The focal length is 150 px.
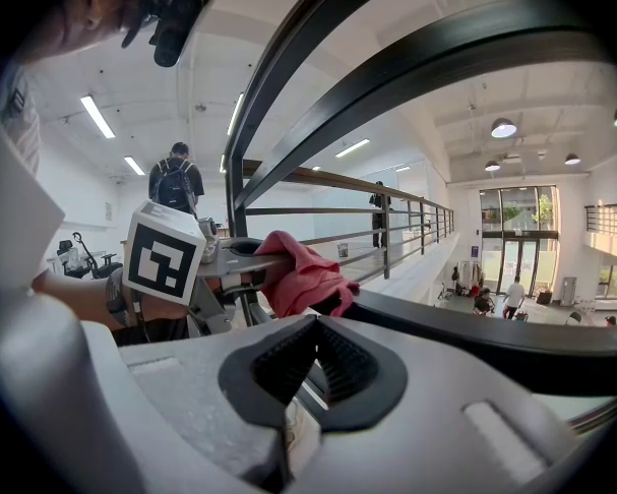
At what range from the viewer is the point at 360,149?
3927mm

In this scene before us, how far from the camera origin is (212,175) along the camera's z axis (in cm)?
487.8

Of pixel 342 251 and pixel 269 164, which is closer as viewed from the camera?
pixel 269 164

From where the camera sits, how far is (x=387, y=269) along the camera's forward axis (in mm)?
1322

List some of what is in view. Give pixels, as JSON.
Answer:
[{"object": "cloth", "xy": [298, 273]}, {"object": "backpack", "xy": [174, 183]}]

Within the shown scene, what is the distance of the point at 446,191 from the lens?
170.36 inches

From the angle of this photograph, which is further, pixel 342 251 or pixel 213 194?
pixel 213 194

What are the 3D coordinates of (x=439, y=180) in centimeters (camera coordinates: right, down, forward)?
(413.7, -210.2, 367.9)

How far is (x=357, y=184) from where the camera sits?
0.982 metres

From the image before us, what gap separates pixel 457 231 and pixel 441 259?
4.388m

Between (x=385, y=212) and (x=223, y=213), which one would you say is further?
(x=223, y=213)

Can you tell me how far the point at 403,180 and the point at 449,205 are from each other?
2795 mm

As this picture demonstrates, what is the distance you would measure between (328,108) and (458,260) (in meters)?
7.373

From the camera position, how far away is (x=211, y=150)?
12.296 feet

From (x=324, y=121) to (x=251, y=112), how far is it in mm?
268

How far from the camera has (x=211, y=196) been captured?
5028 mm

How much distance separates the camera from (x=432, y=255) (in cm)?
205.1

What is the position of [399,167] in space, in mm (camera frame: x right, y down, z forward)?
(2727, -2396, 3844)
